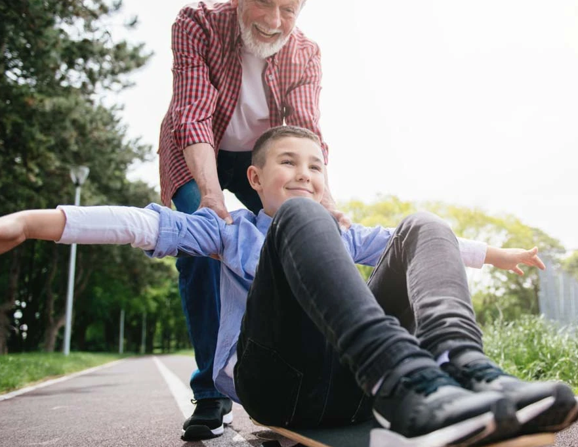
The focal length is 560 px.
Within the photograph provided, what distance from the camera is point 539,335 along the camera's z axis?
602 cm

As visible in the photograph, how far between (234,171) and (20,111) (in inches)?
380

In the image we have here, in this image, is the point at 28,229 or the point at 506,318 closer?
the point at 28,229

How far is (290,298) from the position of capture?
178 centimetres

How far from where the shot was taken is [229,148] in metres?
3.31

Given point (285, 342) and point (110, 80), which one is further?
point (110, 80)

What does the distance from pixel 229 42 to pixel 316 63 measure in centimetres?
56

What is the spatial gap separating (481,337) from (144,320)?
51.1 m

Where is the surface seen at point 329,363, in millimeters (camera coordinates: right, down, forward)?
(129, 448, 1815)

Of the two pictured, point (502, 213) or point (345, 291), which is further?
point (502, 213)

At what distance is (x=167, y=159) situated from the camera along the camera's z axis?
10.9 ft

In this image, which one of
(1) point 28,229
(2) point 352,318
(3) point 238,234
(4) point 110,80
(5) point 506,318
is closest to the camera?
(2) point 352,318

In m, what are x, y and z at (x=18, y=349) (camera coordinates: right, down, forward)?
(-13.39, 6.23, 28.43)

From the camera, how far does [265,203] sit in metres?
2.46

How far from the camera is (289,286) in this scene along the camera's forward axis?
1.76m

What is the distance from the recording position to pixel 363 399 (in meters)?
1.93

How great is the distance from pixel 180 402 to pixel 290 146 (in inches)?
140

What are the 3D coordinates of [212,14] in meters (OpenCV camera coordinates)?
(-0.43, -1.16, 3.13)

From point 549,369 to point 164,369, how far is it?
1078 centimetres

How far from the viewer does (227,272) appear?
90.6 inches

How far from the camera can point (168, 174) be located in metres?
3.31

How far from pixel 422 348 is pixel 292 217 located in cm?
54

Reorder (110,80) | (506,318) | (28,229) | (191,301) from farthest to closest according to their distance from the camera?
(110,80) > (506,318) > (191,301) > (28,229)
